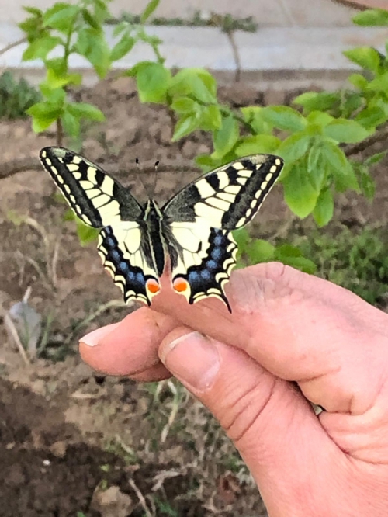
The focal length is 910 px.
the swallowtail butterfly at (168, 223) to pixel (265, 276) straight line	3.6 cm
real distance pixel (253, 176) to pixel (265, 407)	7.2 cm
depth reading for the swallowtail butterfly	27.2 cm
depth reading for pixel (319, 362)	26.8 cm
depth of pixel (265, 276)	28.5 cm
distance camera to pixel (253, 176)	25.3 cm
